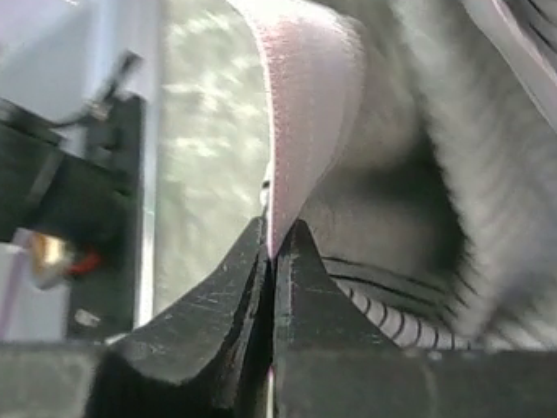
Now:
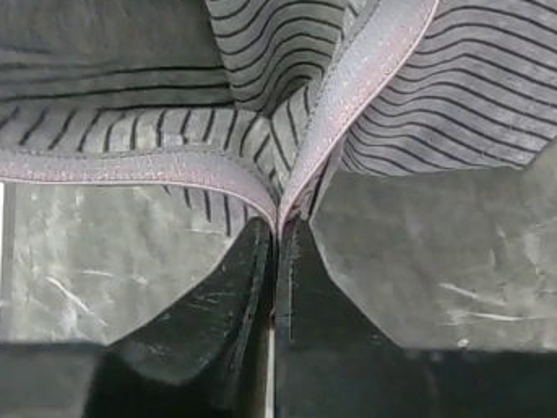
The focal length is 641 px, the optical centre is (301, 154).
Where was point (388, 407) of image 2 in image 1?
on the gripper
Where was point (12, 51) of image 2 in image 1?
hidden
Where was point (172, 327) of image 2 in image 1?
on the gripper
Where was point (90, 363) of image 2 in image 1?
on the gripper
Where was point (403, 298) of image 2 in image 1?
out of view
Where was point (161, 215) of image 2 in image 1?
hidden
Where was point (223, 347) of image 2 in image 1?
on the gripper
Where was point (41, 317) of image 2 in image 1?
out of view
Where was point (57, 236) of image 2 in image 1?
out of view
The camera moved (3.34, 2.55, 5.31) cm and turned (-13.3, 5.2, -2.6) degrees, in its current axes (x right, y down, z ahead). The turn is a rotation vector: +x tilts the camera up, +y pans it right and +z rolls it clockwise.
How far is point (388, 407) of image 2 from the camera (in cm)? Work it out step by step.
Match in image 1: it moves with the camera, so can't triangulate
Estimated depth ≈ 3.2 cm
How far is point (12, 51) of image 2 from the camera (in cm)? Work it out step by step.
Match in image 1: hidden, so can't triangulate
Estimated depth ≈ 13.5 cm
